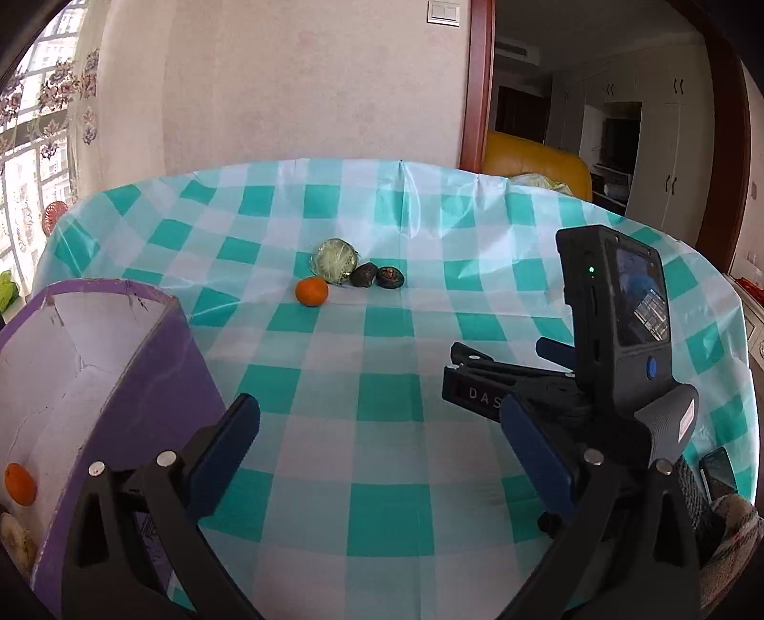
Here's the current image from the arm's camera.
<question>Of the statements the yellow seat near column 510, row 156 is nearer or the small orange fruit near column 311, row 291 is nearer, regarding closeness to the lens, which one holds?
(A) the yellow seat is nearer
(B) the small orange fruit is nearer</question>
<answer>B</answer>
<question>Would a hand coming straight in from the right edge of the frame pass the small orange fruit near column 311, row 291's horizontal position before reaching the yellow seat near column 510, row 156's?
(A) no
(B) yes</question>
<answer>A</answer>
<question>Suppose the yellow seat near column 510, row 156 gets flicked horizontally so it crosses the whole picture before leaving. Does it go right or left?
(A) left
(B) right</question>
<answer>A</answer>
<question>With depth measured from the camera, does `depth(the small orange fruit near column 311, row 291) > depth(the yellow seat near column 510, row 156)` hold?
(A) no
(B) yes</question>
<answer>A</answer>
